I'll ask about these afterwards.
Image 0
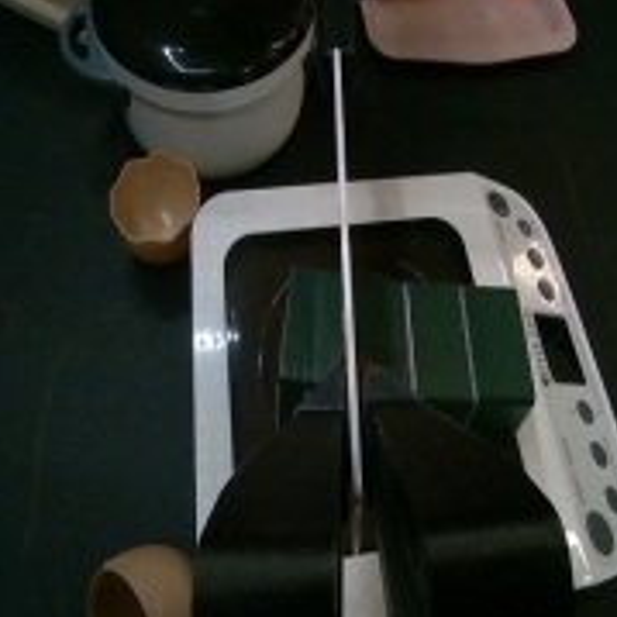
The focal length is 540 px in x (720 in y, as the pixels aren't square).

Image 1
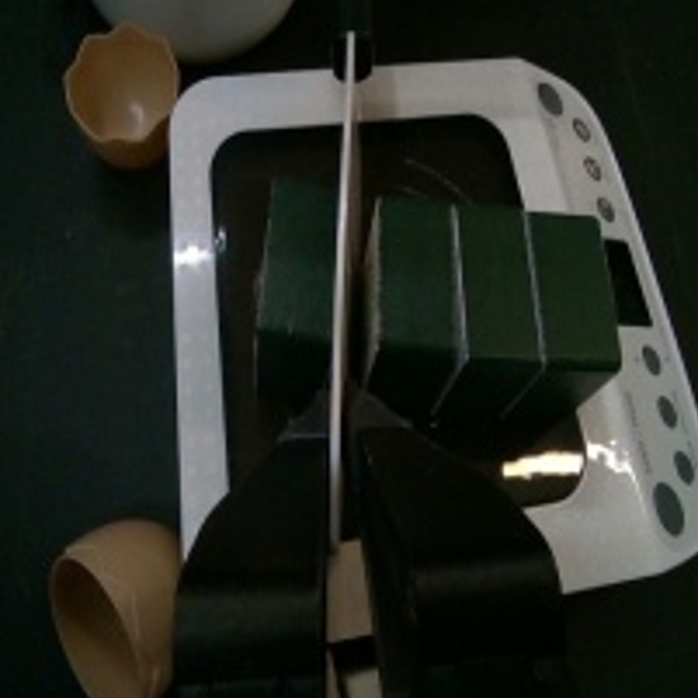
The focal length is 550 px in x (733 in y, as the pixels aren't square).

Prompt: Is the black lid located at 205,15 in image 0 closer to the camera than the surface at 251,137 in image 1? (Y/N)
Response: N

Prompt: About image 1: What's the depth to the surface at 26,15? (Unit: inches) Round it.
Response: ~9 inches

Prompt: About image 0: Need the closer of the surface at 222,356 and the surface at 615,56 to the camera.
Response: The surface at 222,356

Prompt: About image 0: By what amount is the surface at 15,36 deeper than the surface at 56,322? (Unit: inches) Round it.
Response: ~3 inches

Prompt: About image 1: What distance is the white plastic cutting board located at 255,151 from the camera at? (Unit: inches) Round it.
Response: ~8 inches

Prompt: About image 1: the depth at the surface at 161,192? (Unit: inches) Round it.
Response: ~8 inches

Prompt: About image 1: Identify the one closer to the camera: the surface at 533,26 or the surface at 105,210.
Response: The surface at 105,210

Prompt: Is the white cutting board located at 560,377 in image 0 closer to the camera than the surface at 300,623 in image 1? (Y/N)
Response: N

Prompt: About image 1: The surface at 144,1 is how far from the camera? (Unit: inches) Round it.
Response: ~8 inches

